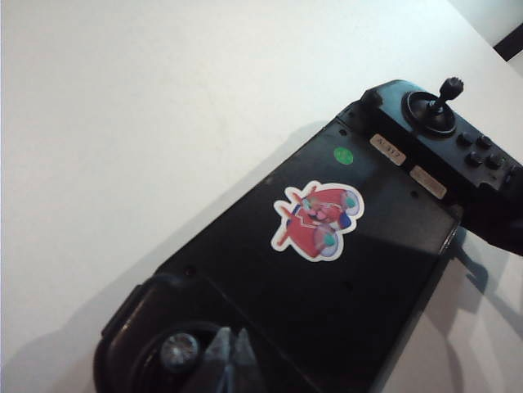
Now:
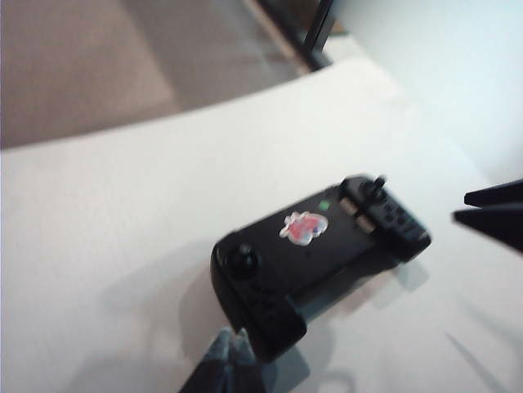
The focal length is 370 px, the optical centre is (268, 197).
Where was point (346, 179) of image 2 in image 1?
[370, 90]
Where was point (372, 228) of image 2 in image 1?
[443, 188]
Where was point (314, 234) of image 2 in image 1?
[344, 229]
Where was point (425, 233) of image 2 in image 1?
out of view
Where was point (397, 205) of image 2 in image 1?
[475, 135]
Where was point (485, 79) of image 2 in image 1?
out of view
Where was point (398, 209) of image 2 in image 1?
[478, 141]
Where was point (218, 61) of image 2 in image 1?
out of view
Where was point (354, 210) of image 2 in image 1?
[401, 156]
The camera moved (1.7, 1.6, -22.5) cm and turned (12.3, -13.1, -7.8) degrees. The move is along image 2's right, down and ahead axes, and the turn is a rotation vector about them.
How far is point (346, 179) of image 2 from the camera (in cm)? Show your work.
In image 1: (370, 90)
Lens distortion: small
Without the rotation = (370, 90) rotated by (-12.3, 13.1, 7.8) degrees = (473, 188)
Shift in x = 473 - 346 = 127 px
Pixels from centre = 473 - 268 = 205 px
Depth = (focal length × move right - pixels from centre × move ahead) / shift = (370 × 1.7 - 205 × (-22.5)) / 127 = (629 - (-4612.5)) / 127 = 5241.5 / 127 = 41.3 cm
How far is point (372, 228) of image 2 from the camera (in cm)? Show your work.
In image 1: (443, 188)
Lens distortion: small
Without the rotation = (443, 188) rotated by (-12.3, 13.1, 7.8) degrees = (562, 308)
Shift in x = 562 - 372 = 190 px
Pixels from centre = 562 - 268 = 294 px
Depth = (focal length × move right - pixels from centre × move ahead) / shift = (370 × 1.7 - 294 × (-22.5)) / 190 = (629 - (-6615)) / 190 = 7244 / 190 = 38.1 cm
